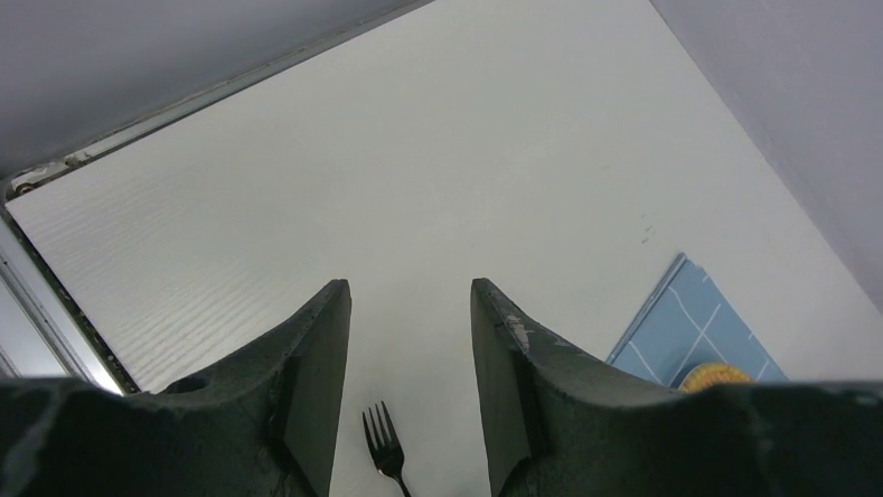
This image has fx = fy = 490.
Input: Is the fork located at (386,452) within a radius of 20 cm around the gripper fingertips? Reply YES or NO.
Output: NO.
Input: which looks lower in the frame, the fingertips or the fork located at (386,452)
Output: The fork located at (386,452).
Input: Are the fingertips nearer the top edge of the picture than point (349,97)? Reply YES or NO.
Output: NO.
